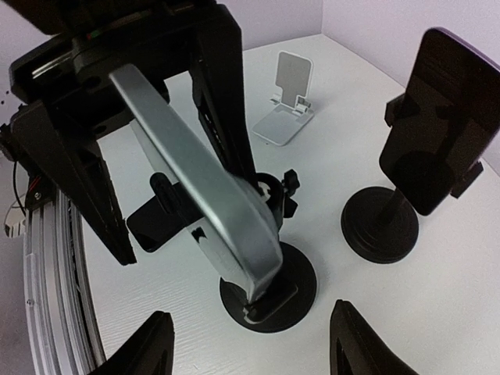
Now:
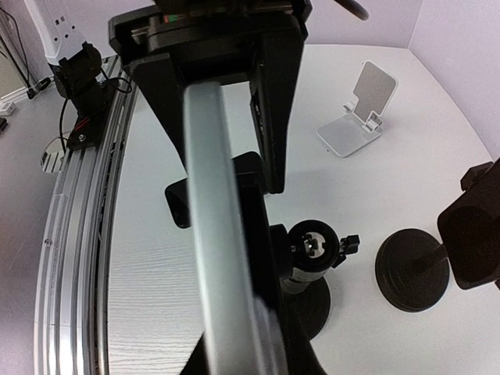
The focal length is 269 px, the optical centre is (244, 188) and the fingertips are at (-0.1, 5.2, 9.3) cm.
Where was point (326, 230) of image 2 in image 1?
[269, 180]
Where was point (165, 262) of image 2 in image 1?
[144, 288]
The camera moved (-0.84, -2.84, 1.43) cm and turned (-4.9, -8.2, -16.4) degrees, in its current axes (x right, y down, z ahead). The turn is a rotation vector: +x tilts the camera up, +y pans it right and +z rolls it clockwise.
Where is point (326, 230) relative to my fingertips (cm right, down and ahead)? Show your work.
Match in image 1: (269, 180)
Lens distortion: small
Without the rotation = (269, 180) rotated by (4.9, 8.2, 16.4) degrees = (313, 170)
Disparity in y = 170 - 230 = -60 px
Pixels from centre = 170 - 188 = -18 px
Depth = (focal length * move down - pixels from centre * move ahead) / disparity = (269 * (-2.84) - (-18) * 1.43) / (-60) = (-763.96 - (-25.74)) / (-60) = -738.22 / (-60) = 12.3 cm
Right of the camera ≈ 3.9 cm
Down from the camera ≈ 2.0 cm
From the fingertips = (right, down, depth) - fingertips = (3.9, 2.0, 12.3) - (-0.1, 5.2, 9.3) = (4.0, -3.2, 3.0) cm
Between the fingers? no
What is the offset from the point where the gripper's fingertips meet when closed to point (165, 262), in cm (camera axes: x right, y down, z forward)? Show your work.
Match in image 1: (144, 288)
Lens distortion: too large to triangulate
Depth ≈ 32.2 cm
Right of the camera ≈ -10.1 cm
Down from the camera ≈ 9.4 cm
From the fingertips = (right, down, depth) - fingertips = (-10.1, 9.4, 32.2) - (-0.1, 5.2, 9.3) = (-10.0, 4.2, 22.9) cm
Between the fingers? no
